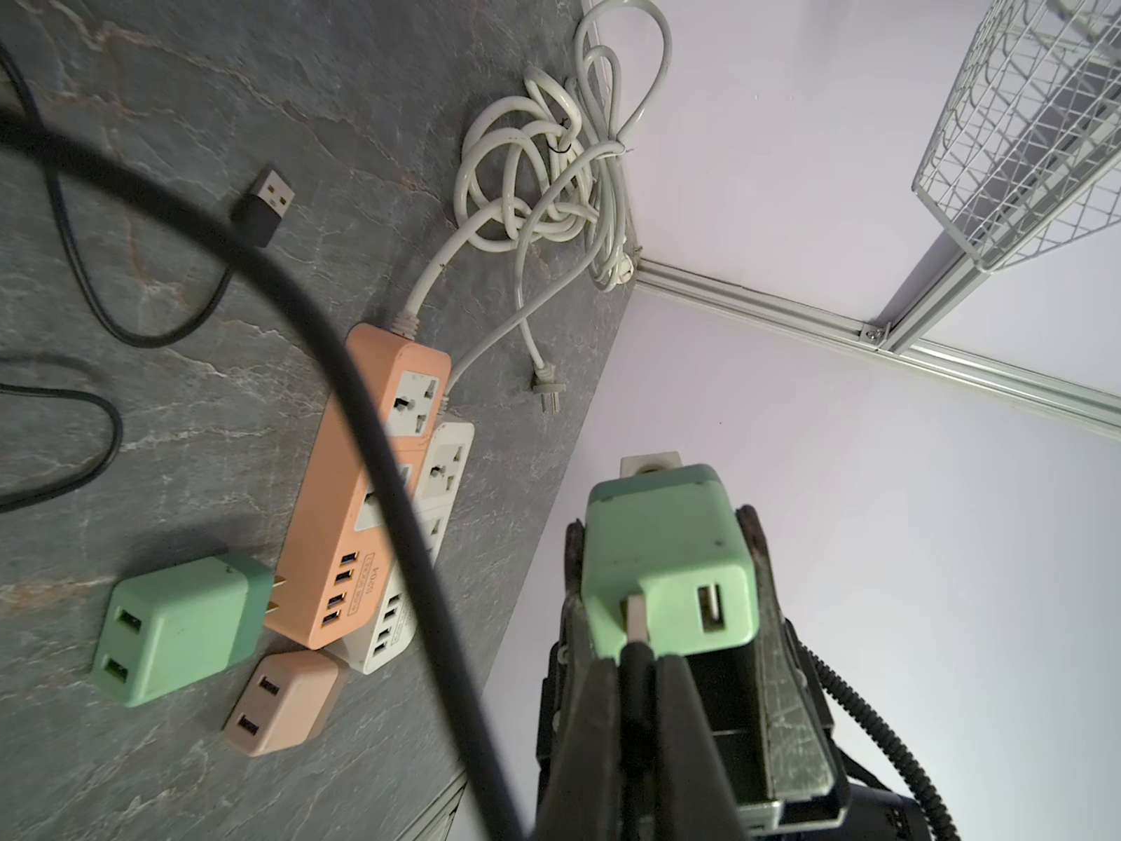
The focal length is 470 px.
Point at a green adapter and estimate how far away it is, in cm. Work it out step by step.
Position in the image: (184, 614)
Opposite edges: (159, 570), (202, 677)
Size in pixels = sqrt((202 - 159)^2 + (677 - 570)^2) = 115 px
Actual size ≈ 4.5 cm
Depth = focal length * actual size / size in pixels = 470 * 4.5 / 115 = 18.4 cm
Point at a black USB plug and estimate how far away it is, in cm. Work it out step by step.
Position in the image: (263, 205)
Opposite edges: (243, 239), (280, 175)
Size in pixels = sqrt((280 - 243)^2 + (239 - 175)^2) = 74 px
Actual size ≈ 2.8 cm
Depth = focal length * actual size / size in pixels = 470 * 2.8 / 74 = 17.8 cm
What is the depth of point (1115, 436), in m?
0.663
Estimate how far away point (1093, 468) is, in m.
0.665
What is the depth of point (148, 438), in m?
0.172
